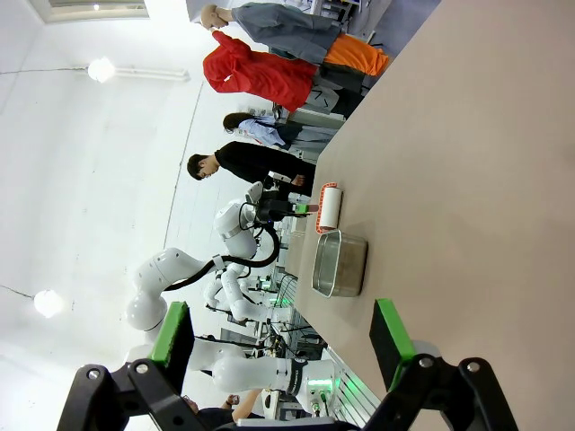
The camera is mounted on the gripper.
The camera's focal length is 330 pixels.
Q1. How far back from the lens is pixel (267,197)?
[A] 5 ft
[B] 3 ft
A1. B

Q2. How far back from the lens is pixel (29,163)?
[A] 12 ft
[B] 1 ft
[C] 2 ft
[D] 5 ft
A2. A

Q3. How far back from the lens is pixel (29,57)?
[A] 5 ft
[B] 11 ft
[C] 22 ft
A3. B

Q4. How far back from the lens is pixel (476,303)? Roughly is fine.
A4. 1 ft

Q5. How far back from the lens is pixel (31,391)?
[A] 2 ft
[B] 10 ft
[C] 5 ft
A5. B

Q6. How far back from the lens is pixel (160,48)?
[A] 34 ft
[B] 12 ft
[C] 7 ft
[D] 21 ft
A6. B

